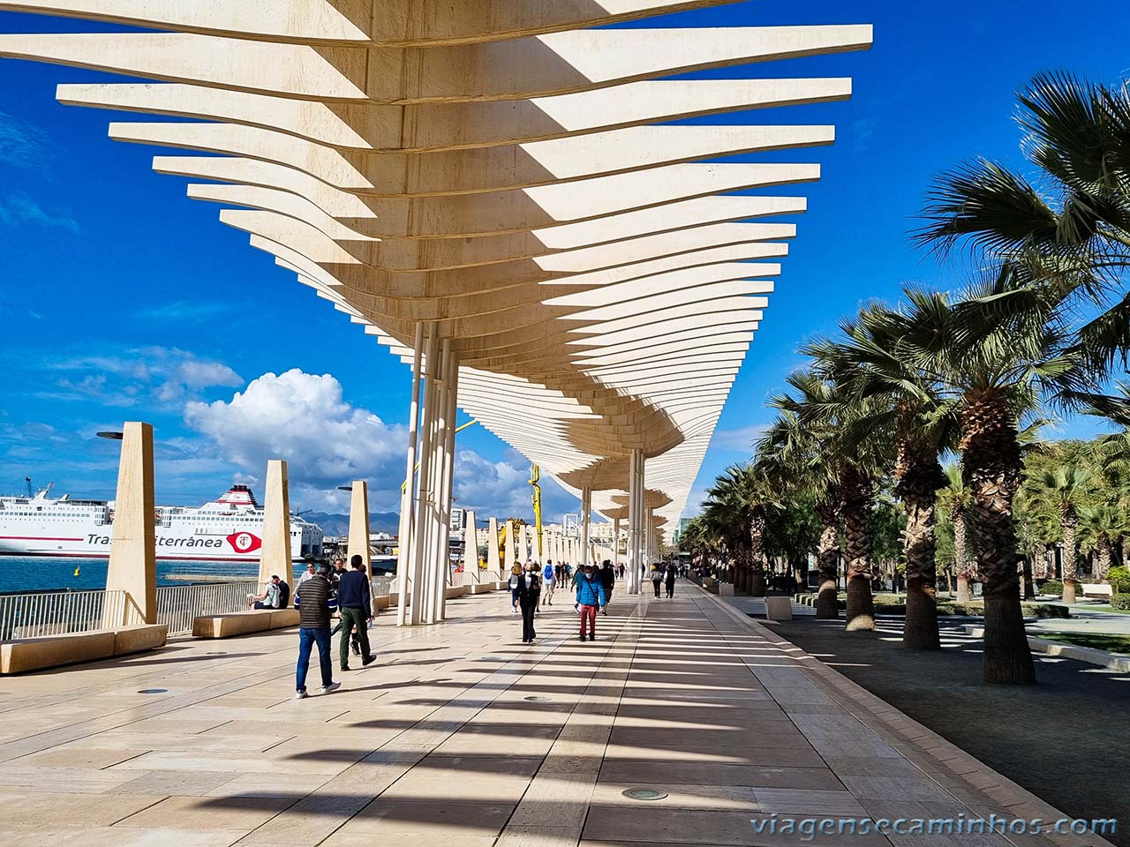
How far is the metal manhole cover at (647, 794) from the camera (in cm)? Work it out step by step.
Edge pixels: (623, 792), (666, 795)
Actual size ~ 29.6 cm
Size in the image = sqrt((666 - 623)**2 + (795 - 792)**2) = 43 px
Focal length ~ 890 px
Depth = focal length * actual size / size in the image = 890 * 29.6 / 43 = 612.7 cm
